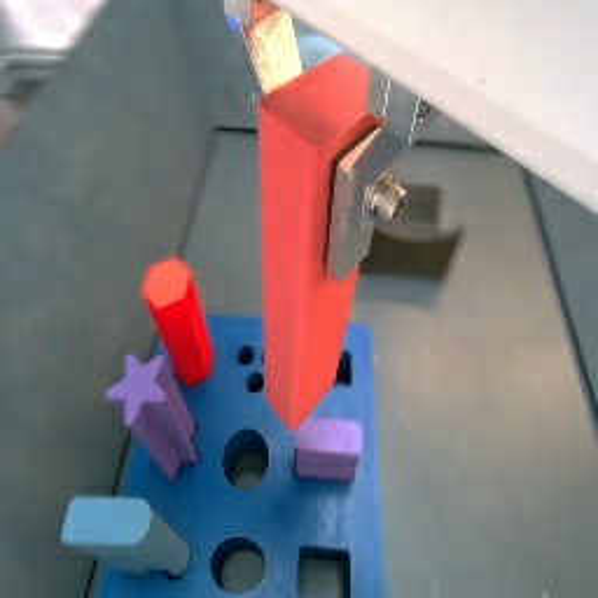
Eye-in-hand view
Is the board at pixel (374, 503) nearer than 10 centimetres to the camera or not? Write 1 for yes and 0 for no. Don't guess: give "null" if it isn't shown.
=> 0
